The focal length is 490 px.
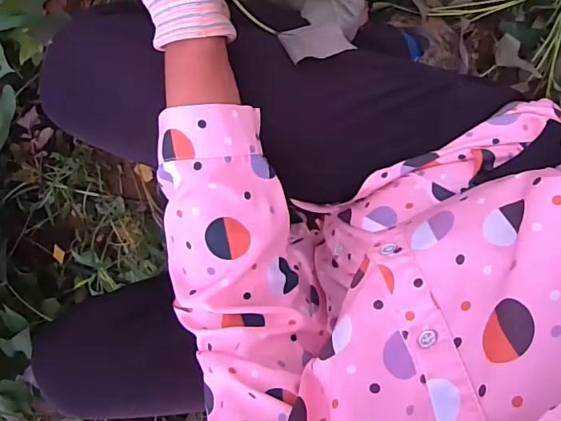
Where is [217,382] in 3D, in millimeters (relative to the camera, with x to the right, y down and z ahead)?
(-50, 121, 335)

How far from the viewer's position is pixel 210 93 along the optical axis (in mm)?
330

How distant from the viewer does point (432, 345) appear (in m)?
0.247

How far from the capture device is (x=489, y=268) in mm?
243

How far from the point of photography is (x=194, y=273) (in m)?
0.358

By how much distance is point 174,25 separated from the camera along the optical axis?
0.310 metres

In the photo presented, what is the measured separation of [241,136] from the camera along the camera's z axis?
0.348 metres

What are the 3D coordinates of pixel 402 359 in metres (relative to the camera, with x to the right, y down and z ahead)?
(0.064, 0.084, 0.260)

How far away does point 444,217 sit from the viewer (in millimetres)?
289

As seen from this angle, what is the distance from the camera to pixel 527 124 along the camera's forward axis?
14.57 inches

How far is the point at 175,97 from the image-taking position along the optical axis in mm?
335
